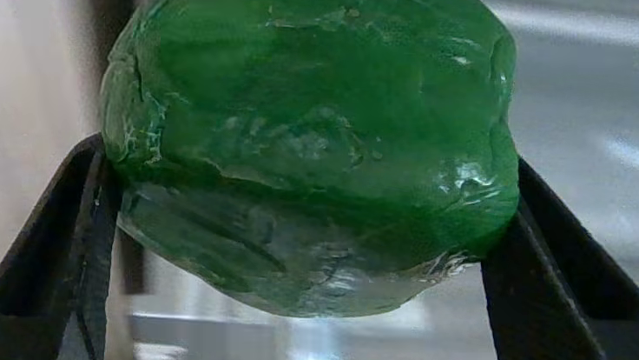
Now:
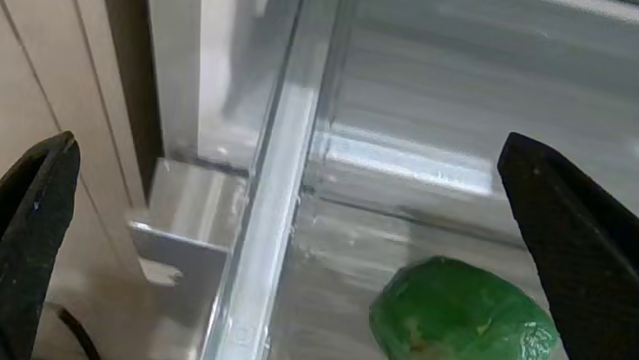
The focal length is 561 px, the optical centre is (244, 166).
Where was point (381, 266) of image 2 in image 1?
hidden
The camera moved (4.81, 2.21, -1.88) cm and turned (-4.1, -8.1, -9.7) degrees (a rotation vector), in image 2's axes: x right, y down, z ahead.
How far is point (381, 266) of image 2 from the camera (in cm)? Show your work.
Same point in image 1: hidden, so can't triangulate
Depth by eye ≈ 38.2 cm
